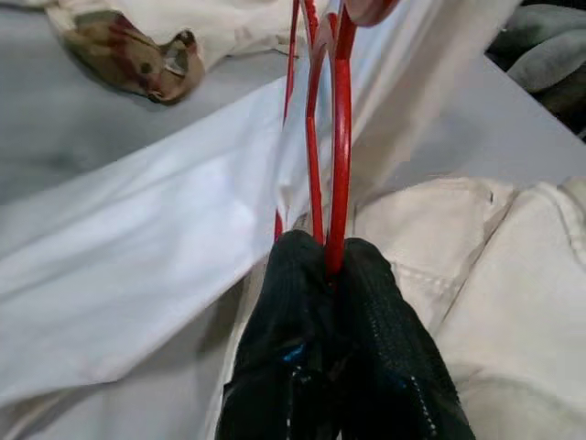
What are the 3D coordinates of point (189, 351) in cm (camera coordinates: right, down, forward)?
(-6.6, 8.6, 23.8)

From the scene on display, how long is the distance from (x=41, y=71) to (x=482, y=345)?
434 millimetres

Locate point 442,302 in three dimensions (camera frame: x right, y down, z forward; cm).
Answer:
(9.6, 5.4, 23.7)

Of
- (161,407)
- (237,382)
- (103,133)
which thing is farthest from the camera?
(103,133)

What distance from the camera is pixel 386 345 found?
61 millimetres

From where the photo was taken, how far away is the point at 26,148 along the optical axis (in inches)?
11.82

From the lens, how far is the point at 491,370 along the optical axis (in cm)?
21.8

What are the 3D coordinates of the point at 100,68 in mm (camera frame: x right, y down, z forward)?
(-185, -144, 357)

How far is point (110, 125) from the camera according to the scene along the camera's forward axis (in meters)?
0.335

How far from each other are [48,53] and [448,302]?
0.427m

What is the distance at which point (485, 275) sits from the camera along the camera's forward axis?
0.246 metres

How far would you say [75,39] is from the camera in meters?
0.372

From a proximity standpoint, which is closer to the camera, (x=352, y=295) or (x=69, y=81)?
(x=352, y=295)

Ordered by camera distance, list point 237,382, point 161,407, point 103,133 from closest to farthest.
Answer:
point 237,382, point 161,407, point 103,133

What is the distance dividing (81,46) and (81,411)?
331mm

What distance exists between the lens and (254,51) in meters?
0.448

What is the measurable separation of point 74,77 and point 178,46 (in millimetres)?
105

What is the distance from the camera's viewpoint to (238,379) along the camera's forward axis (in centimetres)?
6.3

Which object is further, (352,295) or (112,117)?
(112,117)

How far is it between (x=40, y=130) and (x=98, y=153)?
0.053m

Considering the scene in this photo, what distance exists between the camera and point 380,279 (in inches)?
2.88

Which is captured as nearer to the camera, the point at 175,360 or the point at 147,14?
the point at 175,360
